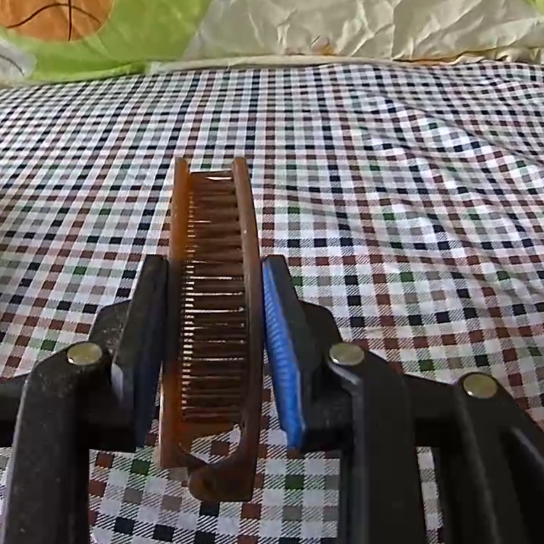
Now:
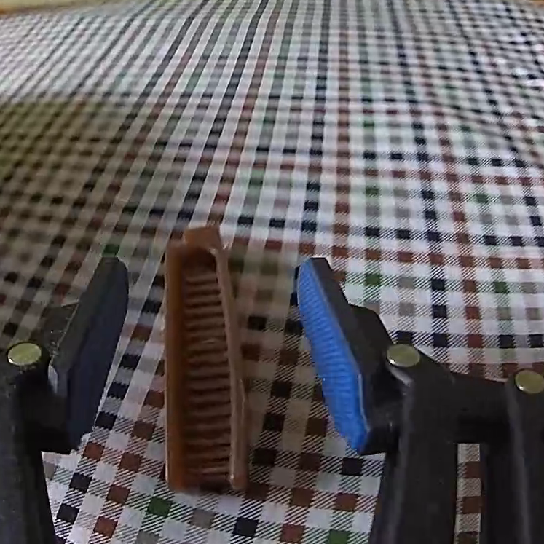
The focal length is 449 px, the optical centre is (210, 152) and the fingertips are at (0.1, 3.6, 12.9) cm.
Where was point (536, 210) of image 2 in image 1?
[356, 289]
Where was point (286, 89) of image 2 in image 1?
[128, 179]
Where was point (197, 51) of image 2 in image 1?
[60, 143]
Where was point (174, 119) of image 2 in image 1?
[25, 210]
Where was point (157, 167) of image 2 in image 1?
[3, 255]
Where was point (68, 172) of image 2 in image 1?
out of view
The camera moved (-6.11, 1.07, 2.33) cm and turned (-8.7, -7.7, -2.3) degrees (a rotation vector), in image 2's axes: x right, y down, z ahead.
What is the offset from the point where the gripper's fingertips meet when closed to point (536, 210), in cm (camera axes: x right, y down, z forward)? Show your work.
In image 1: (356, 289)
Lens distortion: too large to triangulate
Estimated depth ≈ 17.0 cm
Right of the camera ≈ 15.4 cm
Down from the camera ≈ 2.7 cm
From the fingertips = (right, down, depth) − fingertips = (15.4, 2.7, 17.0) − (0.1, 3.6, 12.9) = (15.3, -0.9, 4.1) cm
If I closed now, would that point be between the fingertips? no
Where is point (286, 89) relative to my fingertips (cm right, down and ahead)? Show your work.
In image 1: (128, 179)
Lens distortion: small
Corrected for the turn = (128, 179) rotated by (8.7, 7.7, 2.3) degrees = (190, 109)
Shift in x = 190 − 286 = -96 px
Pixels from centre = 190 − 210 = -20 px
Depth = (focal length × move right − pixels from centre × move ahead) ÷ shift = (449 × (-6.11) − (-20) × 2.33) ÷ (-96) = (-2743.39 − (-46.6)) ÷ (-96) = -2696.79 ÷ (-96) = 28.1 cm
Right of the camera = (x − centre x) × depth ÷ focal length = (286 − 210) × 28.1 ÷ 449 = 4.8 cm
Down from the camera = (y − centre y) × depth ÷ focal length = (89 − 152) × 28.1 ÷ 449 = -3.9 cm
From the fingertips = (right, down, depth) − fingertips = (4.8, -3.9, 28.1) − (0.1, 3.6, 12.9) = (4.7, -7.5, 15.2) cm
If I closed now, would that point be between the fingertips? no
